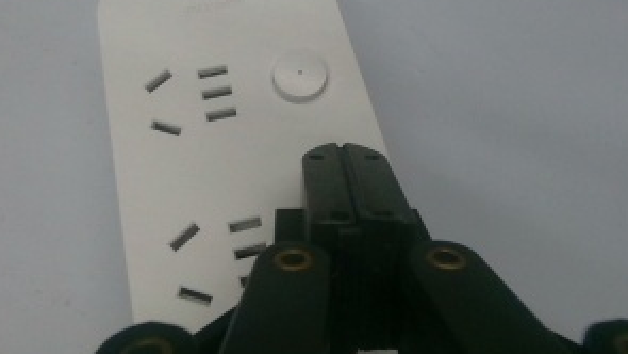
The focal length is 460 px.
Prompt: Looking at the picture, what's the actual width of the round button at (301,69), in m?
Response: 0.014m

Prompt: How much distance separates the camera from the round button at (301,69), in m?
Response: 0.122m

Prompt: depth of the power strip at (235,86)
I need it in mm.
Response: 121mm

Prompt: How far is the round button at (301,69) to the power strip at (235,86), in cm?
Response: 1.8cm

